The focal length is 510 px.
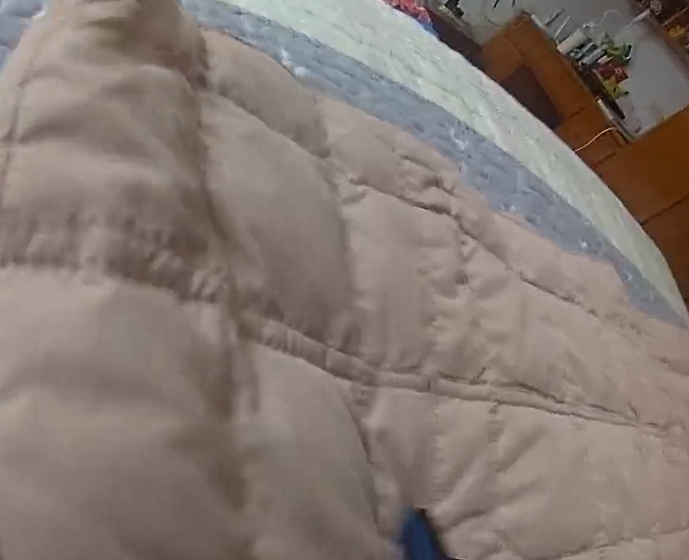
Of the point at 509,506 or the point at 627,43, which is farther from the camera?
the point at 627,43

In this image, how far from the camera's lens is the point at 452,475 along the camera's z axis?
11.7 centimetres

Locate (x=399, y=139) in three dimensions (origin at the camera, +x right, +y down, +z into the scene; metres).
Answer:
(0.021, -0.054, 0.186)

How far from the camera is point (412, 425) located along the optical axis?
11.5 cm

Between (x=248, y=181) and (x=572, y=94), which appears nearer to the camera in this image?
(x=248, y=181)

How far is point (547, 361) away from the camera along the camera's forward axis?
172 mm

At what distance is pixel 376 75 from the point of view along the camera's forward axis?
12.69 inches

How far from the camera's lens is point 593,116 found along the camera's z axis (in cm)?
212.2

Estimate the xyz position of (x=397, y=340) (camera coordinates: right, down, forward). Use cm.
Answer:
(1.3, 1.5, 12.6)

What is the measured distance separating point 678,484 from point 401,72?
334 mm

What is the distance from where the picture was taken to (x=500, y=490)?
124mm

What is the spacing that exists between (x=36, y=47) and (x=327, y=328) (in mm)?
92

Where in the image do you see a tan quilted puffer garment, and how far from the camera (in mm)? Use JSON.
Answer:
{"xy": [295, 340], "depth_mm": 101}

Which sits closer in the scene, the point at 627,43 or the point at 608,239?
the point at 608,239

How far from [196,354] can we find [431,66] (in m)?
0.417

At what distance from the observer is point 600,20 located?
8.346 ft

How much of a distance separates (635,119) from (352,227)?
124.88 inches

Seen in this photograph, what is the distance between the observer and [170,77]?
0.348ft
